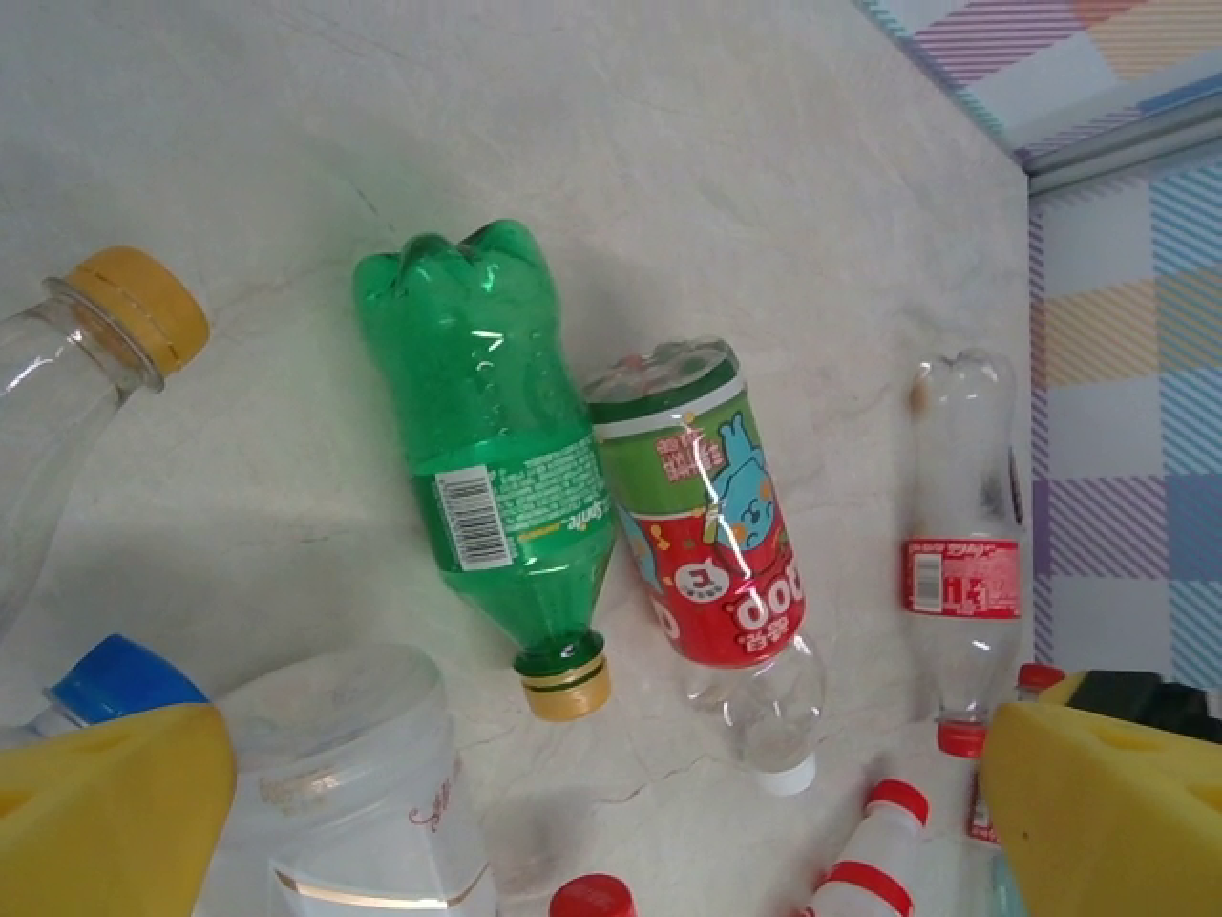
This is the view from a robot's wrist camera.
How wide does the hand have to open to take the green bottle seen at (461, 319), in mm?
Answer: Something like 55 mm.
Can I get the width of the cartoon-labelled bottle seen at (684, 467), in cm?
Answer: My estimate is 5.8 cm.
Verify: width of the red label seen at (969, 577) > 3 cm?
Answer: yes
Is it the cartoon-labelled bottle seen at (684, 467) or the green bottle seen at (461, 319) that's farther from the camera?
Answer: It's the cartoon-labelled bottle.
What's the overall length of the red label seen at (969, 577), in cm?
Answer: 6.6 cm end to end.
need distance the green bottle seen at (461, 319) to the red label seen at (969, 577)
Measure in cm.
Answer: I get 35.5 cm.
